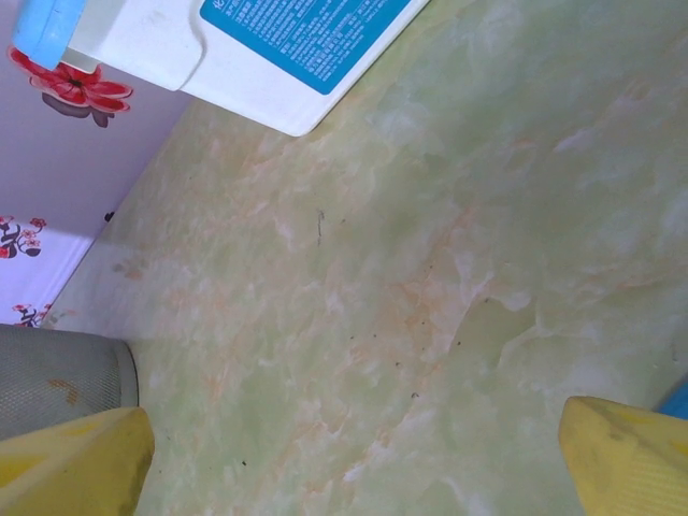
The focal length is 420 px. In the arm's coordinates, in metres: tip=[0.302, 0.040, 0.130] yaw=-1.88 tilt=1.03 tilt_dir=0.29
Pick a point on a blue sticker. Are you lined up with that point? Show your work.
Blue sticker: pixel (316, 40)
Going straight down, the gripper lands at: (549, 413)
Error right in the picture ≈ -0.078 m
Error up in the picture ≈ 0.219 m
Picture right, in the arm's axes = (cos(yaw), sin(yaw)) = (cos(-1.88), sin(-1.88)) = (-0.304, -0.953)
Picture up, in the arm's axes = (-sin(yaw), cos(yaw)) = (0.953, -0.304)
Move = error right × picture right + error up × picture up = -0.078 × (-0.304, -0.953) + 0.219 × (0.953, -0.304) = (0.232, 0.008) m
Goal = tip + move = (0.302, 0.040) + (0.232, 0.008) = (0.534, 0.048) m
Length of the move = √(0.232² + 0.008²) = 0.232 m
Lined up (within 0.02 m)? 0.232 ≥ 0.02, so no
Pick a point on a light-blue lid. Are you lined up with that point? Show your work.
Light-blue lid: pixel (46, 22)
Going straight down, the gripper lands at: (549, 413)
Error right in the picture ≈ -0.127 m
Error up in the picture ≈ 0.173 m
Picture right, in the arm's axes = (cos(yaw), sin(yaw)) = (cos(-1.88), sin(-1.88)) = (-0.304, -0.953)
Picture up, in the arm's axes = (-sin(yaw), cos(yaw)) = (0.953, -0.304)
Move = error right × picture right + error up × picture up = -0.127 × (-0.304, -0.953) + 0.173 × (0.953, -0.304) = (0.203, 0.068) m
Goal = tip + move = (0.302, 0.040) + (0.203, 0.068) = (0.505, 0.108) m
Length of the move = √(0.203² + 0.068²) = 0.214 m
Lined up (within 0.02 m)? 0.214 ≥ 0.02, so no
